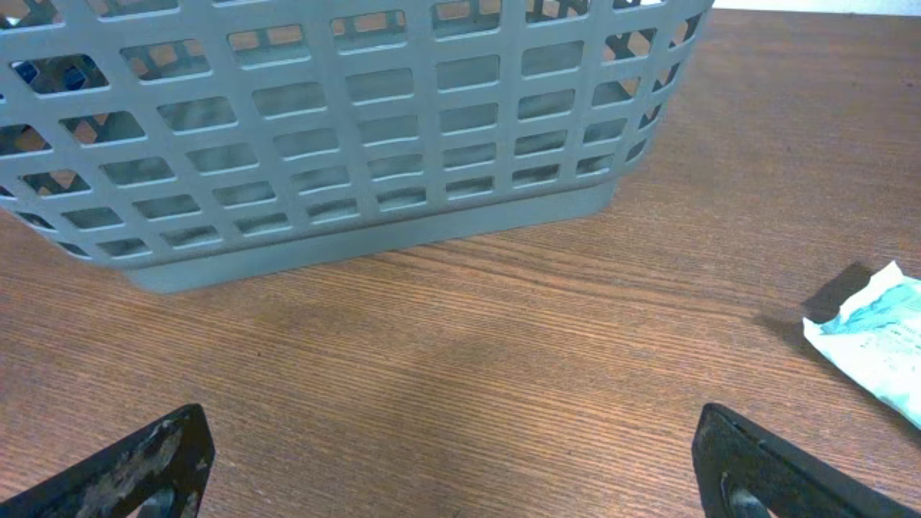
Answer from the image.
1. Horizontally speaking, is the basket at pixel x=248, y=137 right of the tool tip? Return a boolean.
False
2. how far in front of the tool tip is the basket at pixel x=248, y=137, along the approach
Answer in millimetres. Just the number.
128
